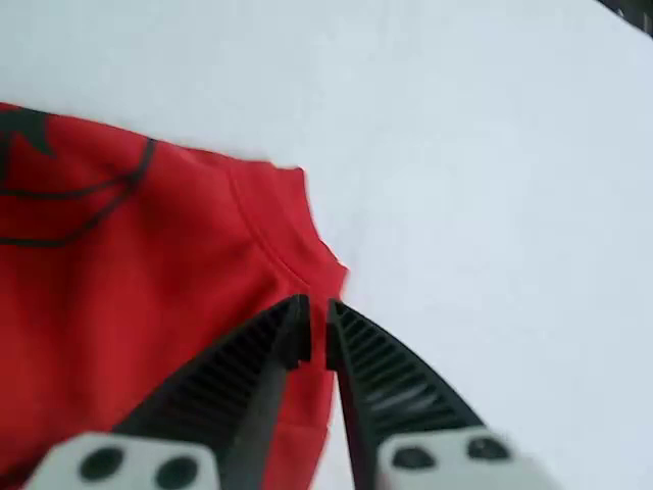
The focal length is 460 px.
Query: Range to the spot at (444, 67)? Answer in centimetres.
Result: 29.7
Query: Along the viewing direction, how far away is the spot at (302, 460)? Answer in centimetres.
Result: 21.3
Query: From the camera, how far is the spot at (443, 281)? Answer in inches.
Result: 10.5
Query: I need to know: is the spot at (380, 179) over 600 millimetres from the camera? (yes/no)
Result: no
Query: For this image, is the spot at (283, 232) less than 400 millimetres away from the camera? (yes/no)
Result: yes
